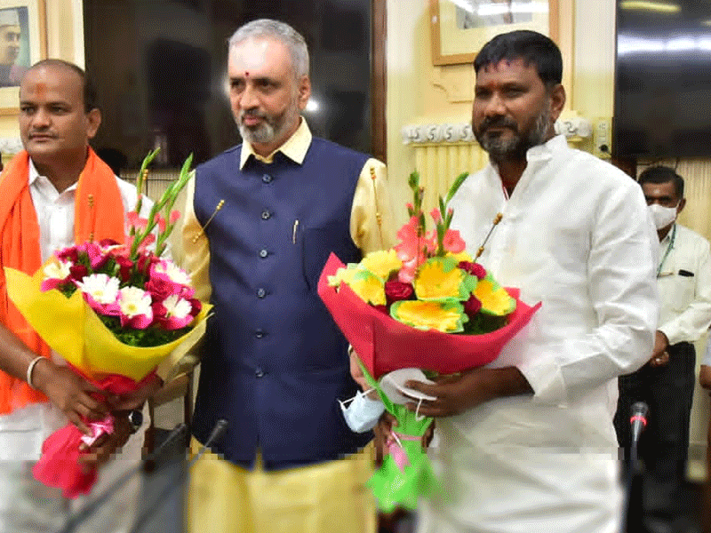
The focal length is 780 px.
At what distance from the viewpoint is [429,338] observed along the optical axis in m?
1.26

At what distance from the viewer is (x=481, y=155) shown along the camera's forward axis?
13.4 feet

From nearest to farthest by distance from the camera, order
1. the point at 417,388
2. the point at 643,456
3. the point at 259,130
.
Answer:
1. the point at 643,456
2. the point at 417,388
3. the point at 259,130

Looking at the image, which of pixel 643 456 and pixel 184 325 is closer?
pixel 643 456

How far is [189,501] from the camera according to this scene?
0.93 metres

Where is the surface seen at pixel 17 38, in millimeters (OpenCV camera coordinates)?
(-2260, -1524, 5133)

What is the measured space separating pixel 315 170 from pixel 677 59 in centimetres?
274

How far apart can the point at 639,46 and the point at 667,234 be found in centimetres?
97

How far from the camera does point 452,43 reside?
410cm

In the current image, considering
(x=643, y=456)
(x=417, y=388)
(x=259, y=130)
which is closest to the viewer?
(x=643, y=456)

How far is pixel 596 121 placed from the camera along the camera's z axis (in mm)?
3963

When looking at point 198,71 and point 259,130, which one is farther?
point 198,71

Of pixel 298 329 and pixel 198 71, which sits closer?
pixel 298 329

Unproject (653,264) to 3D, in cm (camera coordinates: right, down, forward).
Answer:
(56, 0, 148)

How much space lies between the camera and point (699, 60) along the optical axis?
3.76m

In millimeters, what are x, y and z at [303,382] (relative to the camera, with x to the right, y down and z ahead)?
(-113, 251, 1683)

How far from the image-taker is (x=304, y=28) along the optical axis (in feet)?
14.6

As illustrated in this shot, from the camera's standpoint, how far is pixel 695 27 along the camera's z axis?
3.74m

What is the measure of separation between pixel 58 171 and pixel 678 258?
9.07 ft

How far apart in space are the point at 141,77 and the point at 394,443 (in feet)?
13.5

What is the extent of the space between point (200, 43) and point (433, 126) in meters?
1.63

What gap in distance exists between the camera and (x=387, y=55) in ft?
14.0

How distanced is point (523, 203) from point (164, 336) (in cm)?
74
